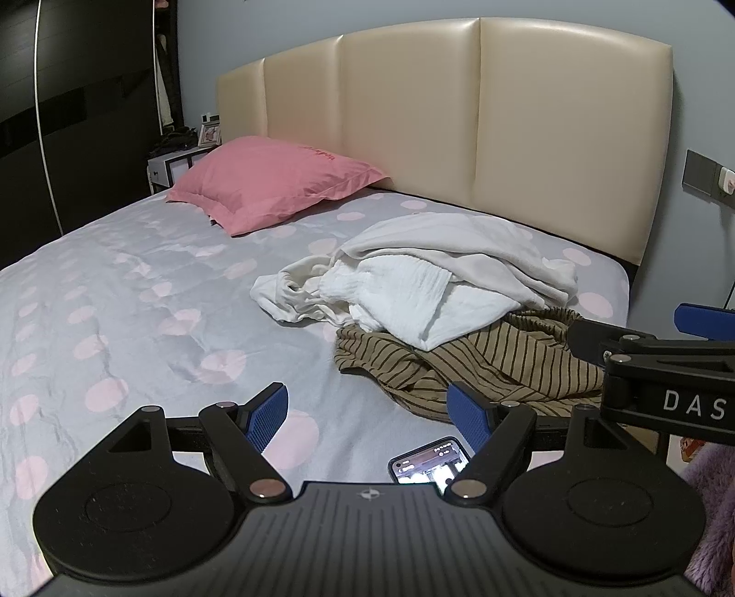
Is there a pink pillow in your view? Yes, there is.
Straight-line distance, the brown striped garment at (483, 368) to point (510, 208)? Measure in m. approx. 0.583 metres
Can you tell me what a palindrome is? A palindrome is a word or phrase that reads the same forwards and backwards, such as 'level'.
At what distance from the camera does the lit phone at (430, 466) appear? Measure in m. approx. 0.280 metres
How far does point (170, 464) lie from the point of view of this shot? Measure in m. approx. 0.061 metres
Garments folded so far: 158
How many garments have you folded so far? I've folded 158 garments so far.
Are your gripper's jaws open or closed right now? They're open.
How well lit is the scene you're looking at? The scene is evenly and fairly brightly lit, so things are easy to make out.
